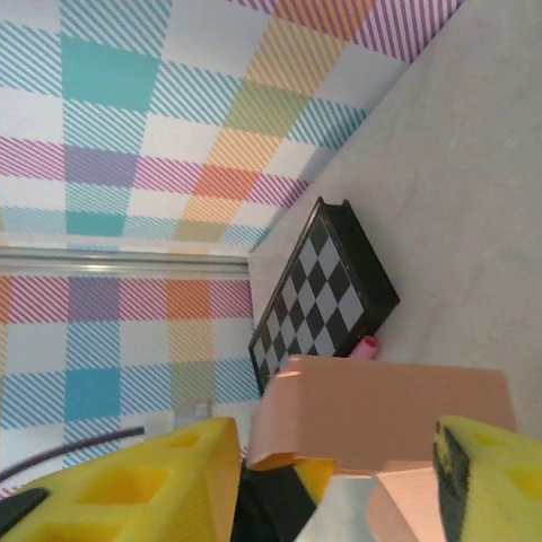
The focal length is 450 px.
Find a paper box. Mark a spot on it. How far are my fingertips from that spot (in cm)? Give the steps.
Where the fingertips would meet: at (334, 439), depth ≈ 9.3 cm
Paper box: at (367, 414), depth ≈ 18.0 cm
Ahead = object depth - fingertip depth = 18.0 - 9.3 = 8.7 cm
Right of the fingertips ≈ 1.5 cm
Down from the fingertips ≈ 2.3 cm
Total distance = √(ahead² + right² + down²) = √(8.7² + 1.5² + 2.3²) = 9.1 cm
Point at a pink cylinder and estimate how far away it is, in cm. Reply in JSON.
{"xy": [367, 349], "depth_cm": 52.6}
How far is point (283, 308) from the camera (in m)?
0.682
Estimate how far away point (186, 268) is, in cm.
92.5
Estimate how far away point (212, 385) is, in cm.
88.4
